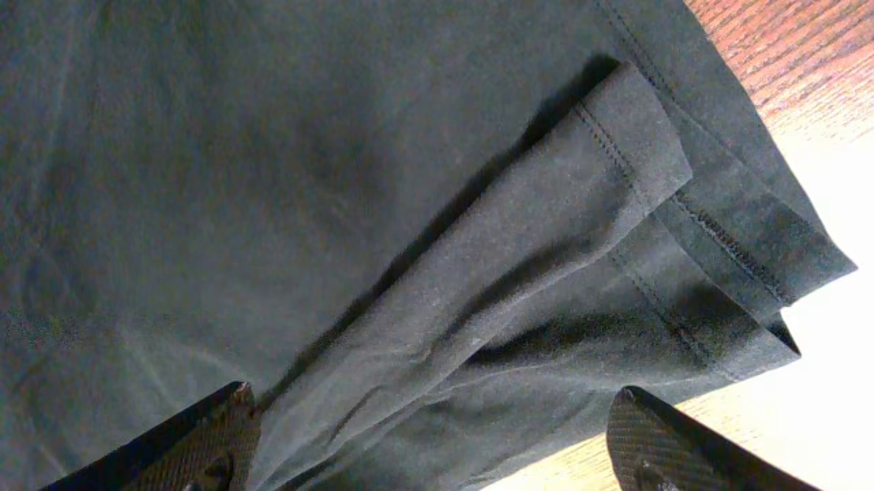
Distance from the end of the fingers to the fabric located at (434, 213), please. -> about 12.5 centimetres
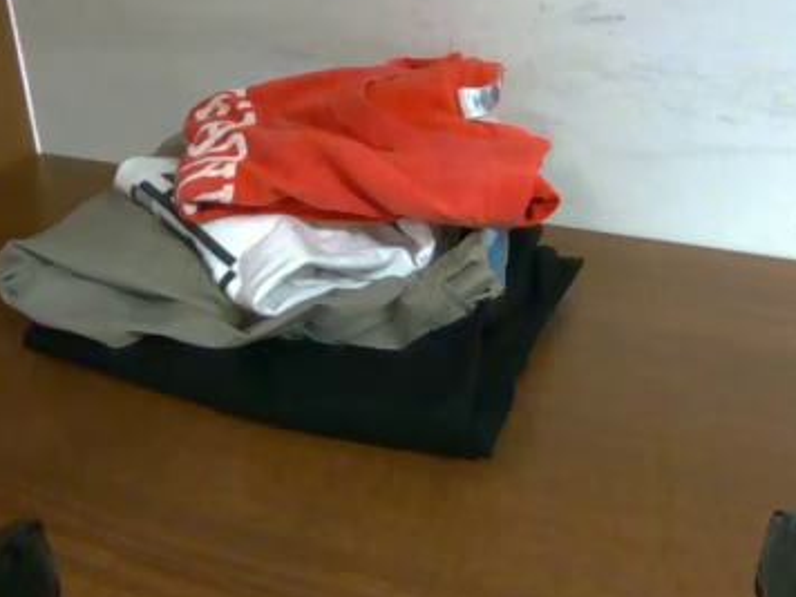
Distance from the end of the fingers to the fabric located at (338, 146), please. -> about 33.7 centimetres
